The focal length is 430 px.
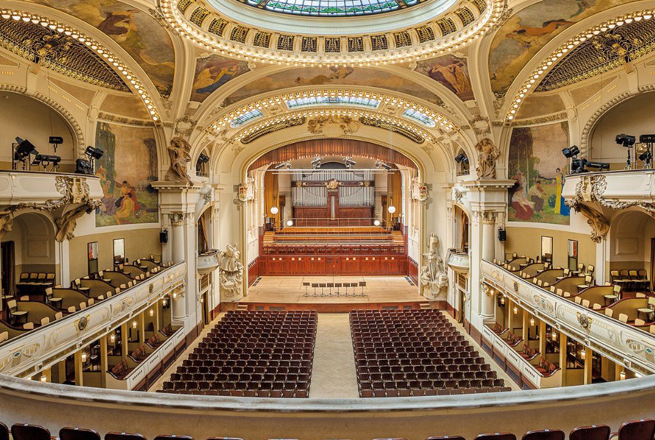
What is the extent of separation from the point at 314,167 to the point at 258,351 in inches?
754

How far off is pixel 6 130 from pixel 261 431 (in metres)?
13.6

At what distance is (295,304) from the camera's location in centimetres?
2278

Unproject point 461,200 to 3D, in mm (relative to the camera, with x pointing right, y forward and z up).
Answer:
(6136, 19784, 891)

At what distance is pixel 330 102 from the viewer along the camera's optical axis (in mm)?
18991

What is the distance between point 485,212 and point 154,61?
13.5 metres

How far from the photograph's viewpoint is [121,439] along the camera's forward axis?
4158mm

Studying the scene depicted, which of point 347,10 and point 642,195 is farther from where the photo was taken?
point 347,10

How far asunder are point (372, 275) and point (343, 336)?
10369mm

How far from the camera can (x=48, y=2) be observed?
9.95 meters

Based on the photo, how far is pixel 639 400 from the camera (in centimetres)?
500

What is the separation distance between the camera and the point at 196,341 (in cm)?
1828

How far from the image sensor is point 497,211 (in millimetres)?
17505

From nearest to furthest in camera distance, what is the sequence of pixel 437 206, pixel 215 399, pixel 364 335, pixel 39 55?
pixel 215 399, pixel 39 55, pixel 364 335, pixel 437 206

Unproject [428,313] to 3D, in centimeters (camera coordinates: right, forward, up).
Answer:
(458, 1971, -421)

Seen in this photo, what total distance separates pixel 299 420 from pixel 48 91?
13507 mm

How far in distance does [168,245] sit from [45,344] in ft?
27.9

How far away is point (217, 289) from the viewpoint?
72.2 feet

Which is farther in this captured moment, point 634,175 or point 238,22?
point 238,22

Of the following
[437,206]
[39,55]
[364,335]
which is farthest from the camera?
[437,206]

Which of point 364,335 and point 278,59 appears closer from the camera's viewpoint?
point 278,59

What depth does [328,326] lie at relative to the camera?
20087 mm

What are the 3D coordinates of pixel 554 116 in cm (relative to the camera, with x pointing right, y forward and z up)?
(832, 1564, 381)
